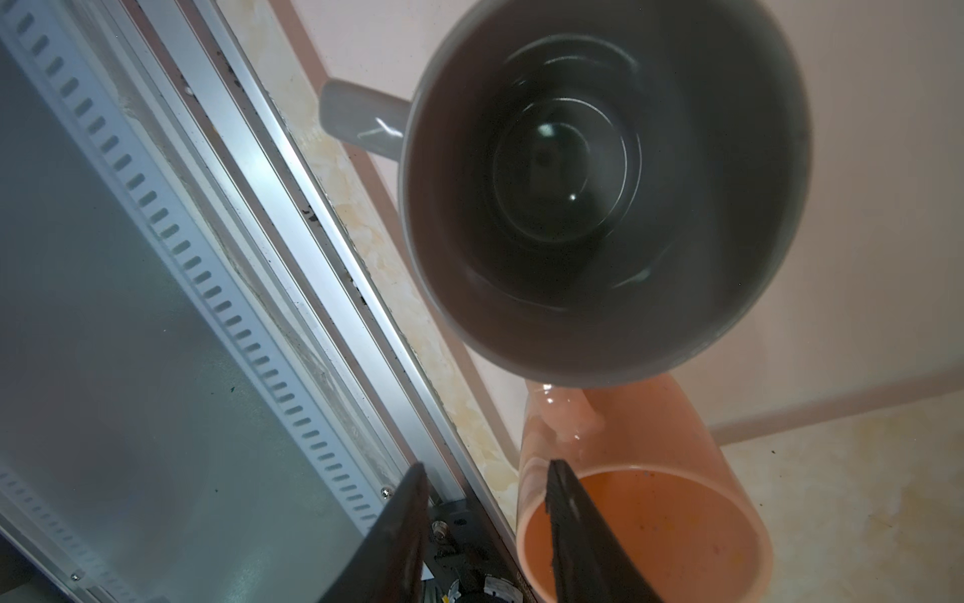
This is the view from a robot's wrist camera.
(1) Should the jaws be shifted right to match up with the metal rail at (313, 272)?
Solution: No.
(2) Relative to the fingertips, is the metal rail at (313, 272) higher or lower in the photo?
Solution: Higher.
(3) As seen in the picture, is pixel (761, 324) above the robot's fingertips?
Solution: Yes.
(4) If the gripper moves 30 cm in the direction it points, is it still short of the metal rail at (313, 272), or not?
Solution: No.
